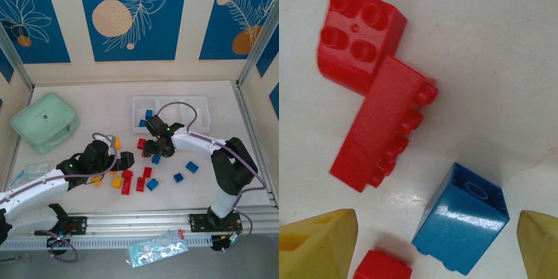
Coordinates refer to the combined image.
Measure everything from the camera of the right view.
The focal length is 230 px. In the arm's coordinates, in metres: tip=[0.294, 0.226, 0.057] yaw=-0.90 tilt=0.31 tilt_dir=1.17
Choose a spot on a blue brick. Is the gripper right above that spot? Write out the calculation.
Blue brick: pixel (462, 224)
Going straight down, the gripper lands at: (441, 209)
Error right in the image ~ 0.010 m
Error up in the image ~ -0.007 m
Image right, in the arm's axes = (cos(yaw), sin(yaw)) = (cos(-0.90), sin(-0.90)) = (0.622, -0.783)
Image up, in the arm's axes = (-sin(yaw), cos(yaw)) = (0.783, 0.622)
Move = error right * image right + error up * image up = 0.010 * (0.622, -0.783) + (-0.007) * (0.783, 0.622) = (0.001, -0.012) m
Target = tip + move = (0.294, 0.226) + (0.001, -0.012) = (0.295, 0.214) m
Distance to move = sqrt(0.001**2 + (-0.012)**2) = 0.012 m
Lined up (within 0.02 m)? 0.012 < 0.02, so yes
